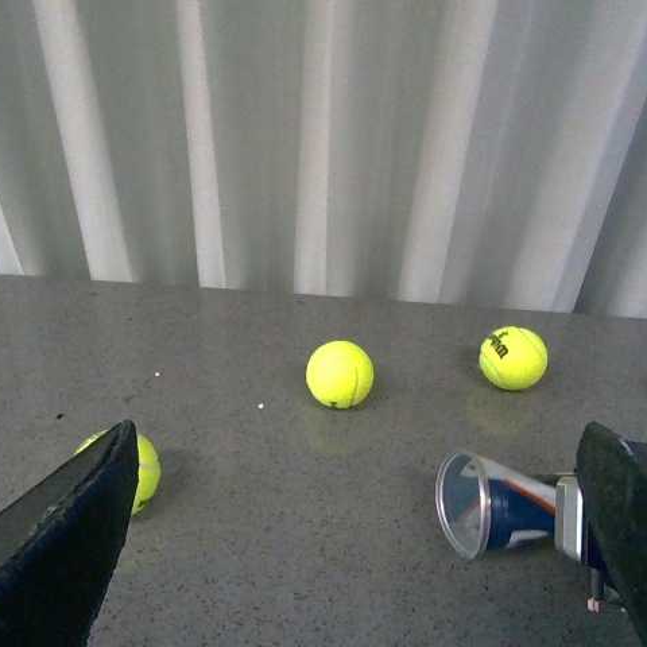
> Could you tell me how far to the left or right the tennis can at (x=502, y=502) is from the fingers?
(A) 12.2 cm right
(B) 12.2 cm left
(A)
> Along the hand's up/down axis, how far is the tennis can at (x=502, y=502) from the gripper's pointing line?
(A) 20.4 cm down
(B) 20.4 cm up
(A)
> How far forward must the end effector still travel before its fingertips draw level with the tennis can at (x=502, y=502)?
(A) 17.1 cm
(B) 8.7 cm
(A)
